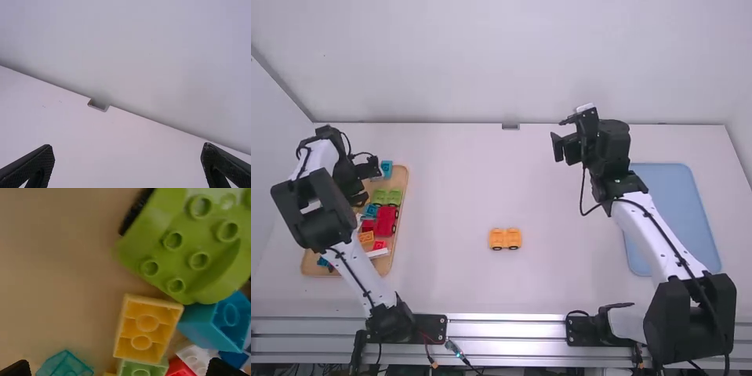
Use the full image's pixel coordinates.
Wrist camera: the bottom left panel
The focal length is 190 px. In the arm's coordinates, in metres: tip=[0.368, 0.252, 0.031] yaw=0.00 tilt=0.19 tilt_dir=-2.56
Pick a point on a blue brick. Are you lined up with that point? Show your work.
Blue brick: pixel (219, 322)
Spot straight below the gripper: (125, 333)
Offset right in the image ~ 0.052 m
Offset up in the image ~ 0.016 m
Image right, in the arm's axes = (cos(yaw), sin(yaw)) = (cos(0.00), sin(0.00)) = (1.000, 0.000)
Image up, in the arm's axes = (-sin(yaw), cos(yaw)) = (0.000, 1.000)
Move = offset right * image right + offset up * image up = 0.052 * (1.000, 0.000) + 0.016 * (0.000, 1.000) = (0.052, 0.016) m
Goal = tip + move = (0.368, 0.252) + (0.052, 0.016) = (0.420, 0.268) m
Length of the move = sqrt(0.052**2 + 0.016**2) = 0.054 m
Lined up (within 0.02 m)? 0.054 >= 0.02, so no
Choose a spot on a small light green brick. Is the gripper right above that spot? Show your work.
Small light green brick: pixel (141, 374)
Spot straight below the gripper: (125, 333)
Offset right in the image ~ 0.013 m
Offset up in the image ~ -0.041 m
Image right, in the arm's axes = (cos(yaw), sin(yaw)) = (cos(0.00), sin(0.00)) = (1.000, 0.000)
Image up, in the arm's axes = (-sin(yaw), cos(yaw)) = (0.000, 1.000)
Move = offset right * image right + offset up * image up = 0.013 * (1.000, 0.000) + (-0.041) * (0.000, 1.000) = (0.013, -0.041) m
Goal = tip + move = (0.368, 0.252) + (0.013, -0.041) = (0.381, 0.211) m
Length of the move = sqrt(0.013**2 + (-0.041)**2) = 0.043 m
Lined up (within 0.02 m)? 0.043 >= 0.02, so no
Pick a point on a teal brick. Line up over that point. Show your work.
Teal brick: pixel (65, 374)
Spot straight below the gripper: (125, 333)
Offset right in the image ~ -0.053 m
Offset up in the image ~ -0.058 m
Image right, in the arm's axes = (cos(yaw), sin(yaw)) = (cos(0.00), sin(0.00)) = (1.000, 0.000)
Image up, in the arm's axes = (-sin(yaw), cos(yaw)) = (0.000, 1.000)
Move = offset right * image right + offset up * image up = -0.053 * (1.000, 0.000) + (-0.058) * (0.000, 1.000) = (-0.053, -0.058) m
Goal = tip + move = (0.368, 0.252) + (-0.053, -0.058) = (0.315, 0.194) m
Length of the move = sqrt((-0.053)**2 + (-0.058)**2) = 0.079 m
Lined up before moving (within 0.02 m)? 0.079 >= 0.02, so no
